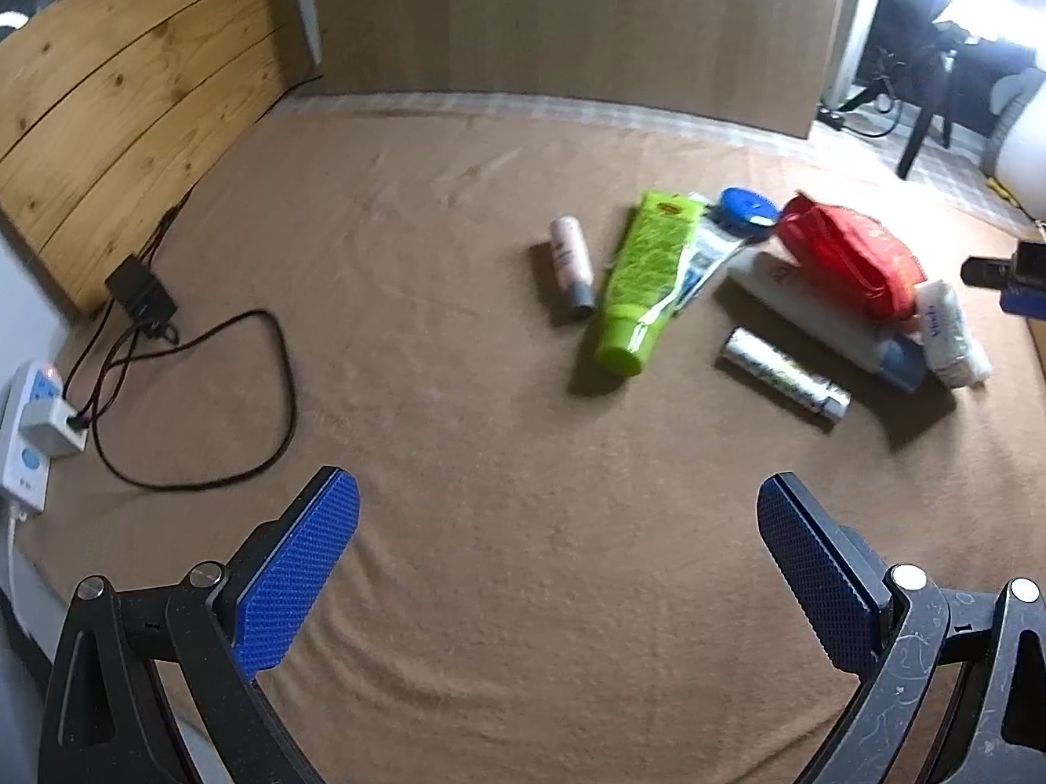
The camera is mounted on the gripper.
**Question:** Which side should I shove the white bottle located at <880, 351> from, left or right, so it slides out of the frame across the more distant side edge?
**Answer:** right

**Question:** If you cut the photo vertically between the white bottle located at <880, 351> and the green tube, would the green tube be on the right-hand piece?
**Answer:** no

